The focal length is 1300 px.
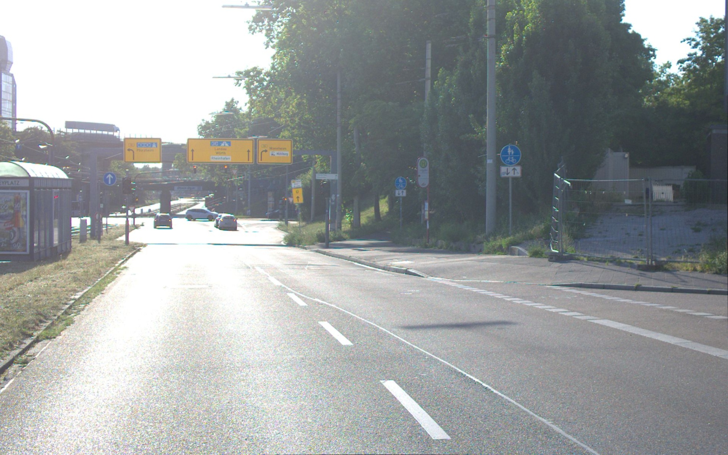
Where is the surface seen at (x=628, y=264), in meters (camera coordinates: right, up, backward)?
(6.02, -0.93, -29.28)

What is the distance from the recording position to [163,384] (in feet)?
37.8

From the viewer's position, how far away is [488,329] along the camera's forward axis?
52.3ft

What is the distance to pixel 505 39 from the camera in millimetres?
43243

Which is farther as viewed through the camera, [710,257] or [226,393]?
[710,257]

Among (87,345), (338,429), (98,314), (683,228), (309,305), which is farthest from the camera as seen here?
(683,228)

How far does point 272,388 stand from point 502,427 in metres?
2.78

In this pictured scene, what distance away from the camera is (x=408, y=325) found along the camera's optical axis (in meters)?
16.7

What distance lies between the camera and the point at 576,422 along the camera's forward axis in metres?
9.09

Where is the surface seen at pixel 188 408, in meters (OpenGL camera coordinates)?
(-1.33, -1.42, -9.95)

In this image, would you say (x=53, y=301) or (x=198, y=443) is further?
(x=53, y=301)

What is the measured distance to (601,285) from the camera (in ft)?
83.6

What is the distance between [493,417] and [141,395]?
3059 millimetres

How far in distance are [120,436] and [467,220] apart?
4683 cm

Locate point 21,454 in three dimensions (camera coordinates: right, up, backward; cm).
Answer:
(-214, -145, -817)

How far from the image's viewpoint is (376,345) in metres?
14.2

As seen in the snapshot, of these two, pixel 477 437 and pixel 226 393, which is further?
pixel 226 393

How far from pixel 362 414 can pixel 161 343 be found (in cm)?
549

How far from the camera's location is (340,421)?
928 centimetres

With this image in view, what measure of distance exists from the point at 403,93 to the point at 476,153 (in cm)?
2886

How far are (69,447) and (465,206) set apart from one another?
4714 centimetres

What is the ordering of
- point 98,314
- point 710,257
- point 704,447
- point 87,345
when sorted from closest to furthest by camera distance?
1. point 704,447
2. point 87,345
3. point 98,314
4. point 710,257

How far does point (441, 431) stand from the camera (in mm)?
8822
